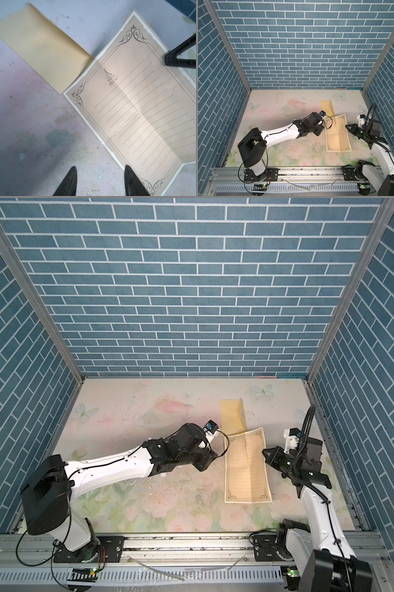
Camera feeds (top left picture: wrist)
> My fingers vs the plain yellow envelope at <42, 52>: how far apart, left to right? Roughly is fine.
12 cm left.
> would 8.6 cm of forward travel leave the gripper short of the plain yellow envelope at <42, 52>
Yes.
